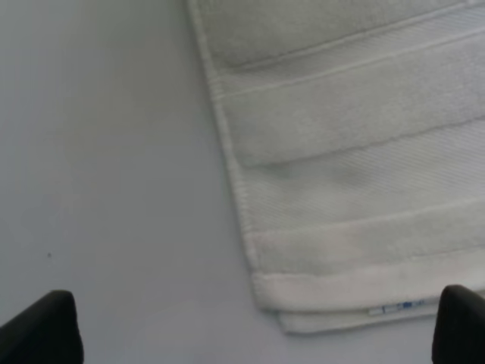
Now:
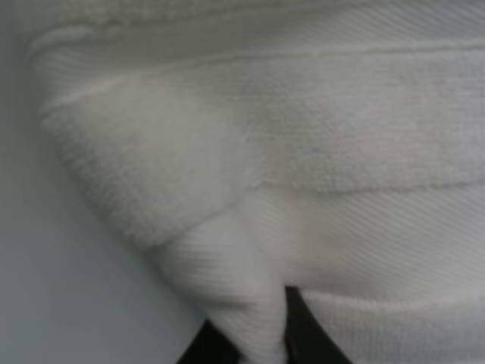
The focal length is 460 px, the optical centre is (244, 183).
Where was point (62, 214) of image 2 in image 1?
[174, 144]
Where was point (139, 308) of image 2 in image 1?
[219, 200]
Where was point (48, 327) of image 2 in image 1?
[168, 215]
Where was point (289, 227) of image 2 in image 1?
[302, 141]
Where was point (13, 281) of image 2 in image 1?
[148, 187]
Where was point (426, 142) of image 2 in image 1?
[377, 82]
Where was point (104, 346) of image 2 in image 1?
[200, 226]
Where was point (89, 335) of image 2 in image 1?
[191, 219]
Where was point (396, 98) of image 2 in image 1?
[358, 59]
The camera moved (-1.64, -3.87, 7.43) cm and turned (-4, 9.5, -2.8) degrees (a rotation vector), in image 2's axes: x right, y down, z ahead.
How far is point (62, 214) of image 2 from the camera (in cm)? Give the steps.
Same point in image 1: (174, 144)
Lens distortion: small
With the camera's turn undone = (174, 144) rotated by (4, -9.5, 2.8) degrees = (95, 104)
Parallax in y = 104 - 214 = -110 px
Pixels from centre = 104 - 183 = -79 px
Depth = (focal length * move down - pixels from centre * move ahead) / parallax = (460 * (-3.87) - (-79) * 7.43) / (-110) = (-1780.2 - (-586.97)) / (-110) = -1193.23 / (-110) = 10.8 cm
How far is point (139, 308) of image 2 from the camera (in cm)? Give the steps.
Same point in image 1: (219, 200)
Lens distortion: small
With the camera's turn undone = (219, 200) rotated by (4, -9.5, 2.8) degrees = (141, 165)
Parallax in y = 165 - 308 = -143 px
Pixels from centre = 165 - 183 = -18 px
Depth = (focal length * move down - pixels from centre * move ahead) / parallax = (460 * (-3.87) - (-18) * 7.43) / (-143) = (-1780.2 - (-133.74)) / (-143) = -1646.46 / (-143) = 11.5 cm
